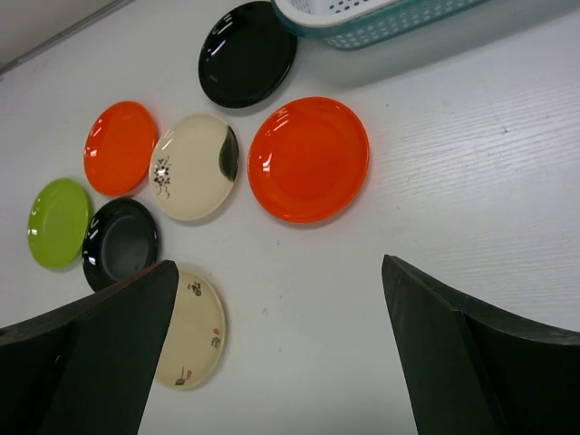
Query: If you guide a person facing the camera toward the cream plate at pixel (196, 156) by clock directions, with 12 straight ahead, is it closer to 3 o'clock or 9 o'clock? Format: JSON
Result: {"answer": "3 o'clock"}
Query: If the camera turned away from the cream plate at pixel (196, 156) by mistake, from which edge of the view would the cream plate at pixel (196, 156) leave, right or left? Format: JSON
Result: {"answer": "left"}
